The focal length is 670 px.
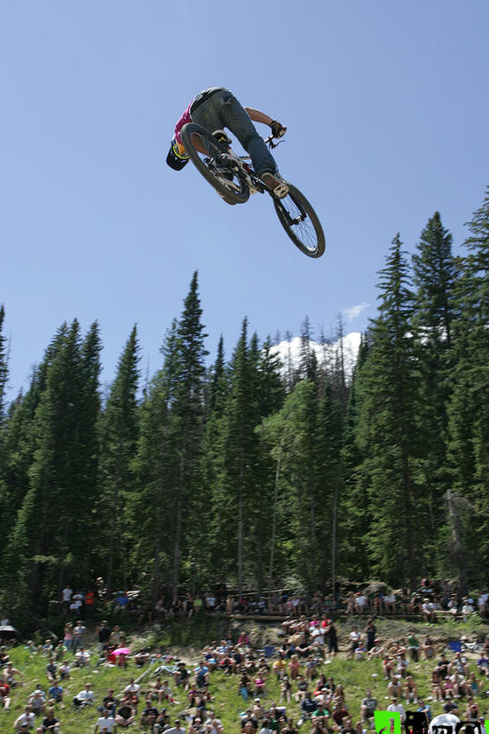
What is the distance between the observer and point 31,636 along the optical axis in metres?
29.6

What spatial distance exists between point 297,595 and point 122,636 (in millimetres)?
9741

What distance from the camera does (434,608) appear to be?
2253 cm

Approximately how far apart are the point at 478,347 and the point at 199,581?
19064 mm

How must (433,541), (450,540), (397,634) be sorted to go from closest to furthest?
(397,634) < (450,540) < (433,541)

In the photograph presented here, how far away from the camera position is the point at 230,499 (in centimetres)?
3381

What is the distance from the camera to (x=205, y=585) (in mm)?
37302

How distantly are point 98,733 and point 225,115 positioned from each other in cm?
1444

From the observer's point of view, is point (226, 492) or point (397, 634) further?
point (226, 492)

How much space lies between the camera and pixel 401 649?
60.4 feet

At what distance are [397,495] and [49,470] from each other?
63.7 ft

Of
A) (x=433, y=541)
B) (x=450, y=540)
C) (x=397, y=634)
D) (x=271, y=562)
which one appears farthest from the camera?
(x=271, y=562)

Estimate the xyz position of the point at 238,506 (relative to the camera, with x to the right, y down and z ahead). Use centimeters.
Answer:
(-31, 698, 3350)

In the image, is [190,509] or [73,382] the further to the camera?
[73,382]

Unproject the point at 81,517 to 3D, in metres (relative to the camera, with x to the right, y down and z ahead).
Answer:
(-8.91, 8.24, 36.80)

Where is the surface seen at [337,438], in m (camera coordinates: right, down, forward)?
(6.41, 4.95, 46.30)

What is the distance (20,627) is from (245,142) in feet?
91.8

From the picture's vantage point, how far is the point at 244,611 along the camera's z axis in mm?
27273

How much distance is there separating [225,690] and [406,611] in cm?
842

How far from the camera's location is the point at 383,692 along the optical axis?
1633cm

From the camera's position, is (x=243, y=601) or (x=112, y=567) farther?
(x=112, y=567)

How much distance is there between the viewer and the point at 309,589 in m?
33.0

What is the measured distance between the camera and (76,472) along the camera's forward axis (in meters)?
38.0
